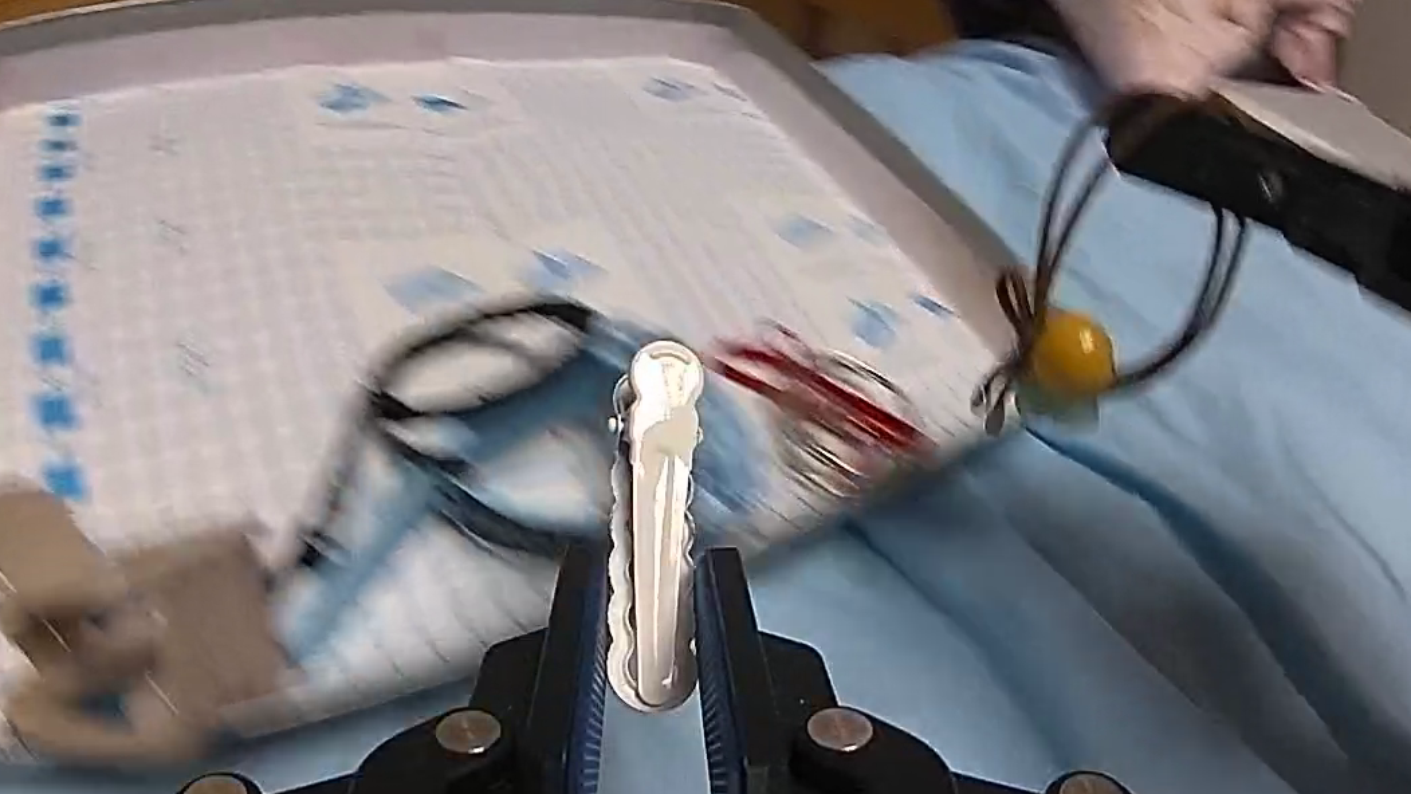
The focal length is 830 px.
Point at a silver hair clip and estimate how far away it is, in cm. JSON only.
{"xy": [656, 503], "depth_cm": 13.0}
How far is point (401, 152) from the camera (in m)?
0.270
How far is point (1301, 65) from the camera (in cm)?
58.9
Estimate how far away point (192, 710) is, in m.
0.113
